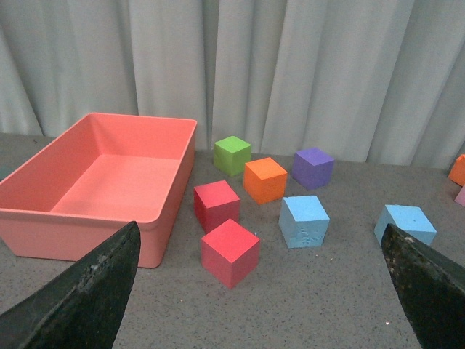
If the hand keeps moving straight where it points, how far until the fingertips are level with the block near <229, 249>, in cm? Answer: 21.0 cm from the fingertips.
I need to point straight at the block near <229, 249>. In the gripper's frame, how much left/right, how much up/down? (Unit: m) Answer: In the gripper's own frame, pointing the fingers straight at the block near <229, 249> calls for a shift of 0.013 m to the left and 0.208 m down.
